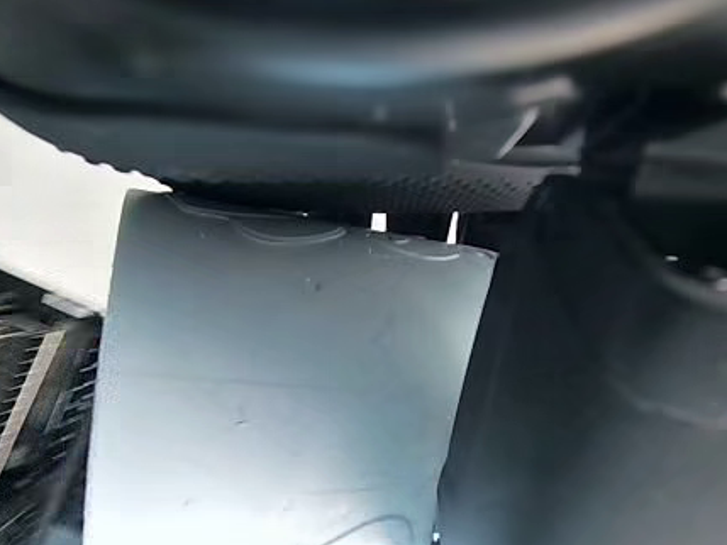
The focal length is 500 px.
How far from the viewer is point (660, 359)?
0.141ft

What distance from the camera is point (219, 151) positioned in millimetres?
63

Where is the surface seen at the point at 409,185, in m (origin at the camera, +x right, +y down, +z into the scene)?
(0.007, -0.013, 0.079)

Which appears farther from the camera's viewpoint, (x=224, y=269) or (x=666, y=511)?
(x=224, y=269)

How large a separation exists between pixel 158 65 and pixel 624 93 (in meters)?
0.044

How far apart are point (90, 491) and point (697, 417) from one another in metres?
0.081

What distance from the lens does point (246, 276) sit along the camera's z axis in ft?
0.271

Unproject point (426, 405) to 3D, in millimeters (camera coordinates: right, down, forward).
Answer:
(10, 22, 81)

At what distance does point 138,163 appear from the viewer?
68mm

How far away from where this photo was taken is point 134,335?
7.7cm

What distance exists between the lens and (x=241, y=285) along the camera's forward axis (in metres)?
0.082

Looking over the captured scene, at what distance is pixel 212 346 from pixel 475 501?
1.76 inches

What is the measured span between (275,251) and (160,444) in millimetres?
36

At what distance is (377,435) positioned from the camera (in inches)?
3.06

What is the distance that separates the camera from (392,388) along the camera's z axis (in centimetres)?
8.0

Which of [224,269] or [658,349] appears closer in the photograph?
[658,349]

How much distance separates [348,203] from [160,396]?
4.5 centimetres

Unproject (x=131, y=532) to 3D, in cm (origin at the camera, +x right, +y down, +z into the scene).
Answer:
(-3.7, 4.1, 7.4)

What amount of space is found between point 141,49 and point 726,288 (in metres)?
0.055

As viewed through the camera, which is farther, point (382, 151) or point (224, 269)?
point (224, 269)

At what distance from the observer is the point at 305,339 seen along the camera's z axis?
0.261 ft
